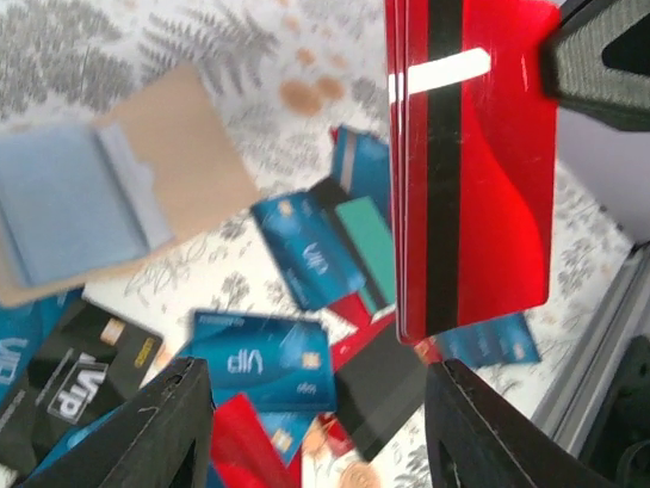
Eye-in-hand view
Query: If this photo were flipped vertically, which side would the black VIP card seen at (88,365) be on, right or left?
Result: Left
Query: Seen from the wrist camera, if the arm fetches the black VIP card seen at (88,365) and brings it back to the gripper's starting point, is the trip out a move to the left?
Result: Yes
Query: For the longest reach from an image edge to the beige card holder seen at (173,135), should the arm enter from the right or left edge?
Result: Right
